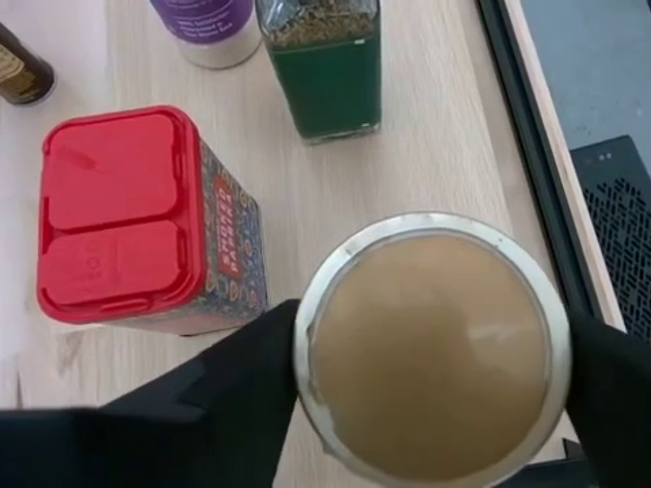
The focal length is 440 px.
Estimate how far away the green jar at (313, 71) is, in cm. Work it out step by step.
True size ≈ 4.1 cm
Edges: (275, 71), (380, 71)
Apparent size = 380 - 275 = 105 px
Depth = focal length · true size / apparent size = 440 · 4.1 / 105 = 17.2 cm
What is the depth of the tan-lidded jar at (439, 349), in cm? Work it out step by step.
True size ≈ 5.8 cm
Edges: (294, 349), (570, 349)
Apparent size = 570 - 294 = 276 px
Depth = focal length · true size / apparent size = 440 · 5.8 / 276 = 9.2 cm
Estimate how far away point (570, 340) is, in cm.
9.4
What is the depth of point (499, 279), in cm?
9.4
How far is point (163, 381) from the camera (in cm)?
6.5
